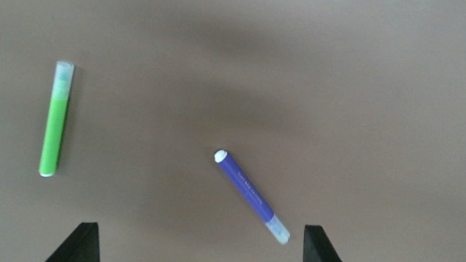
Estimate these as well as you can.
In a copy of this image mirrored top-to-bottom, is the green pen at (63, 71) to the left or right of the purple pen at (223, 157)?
Left.
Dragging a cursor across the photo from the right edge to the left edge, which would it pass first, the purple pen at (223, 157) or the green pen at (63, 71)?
The purple pen.
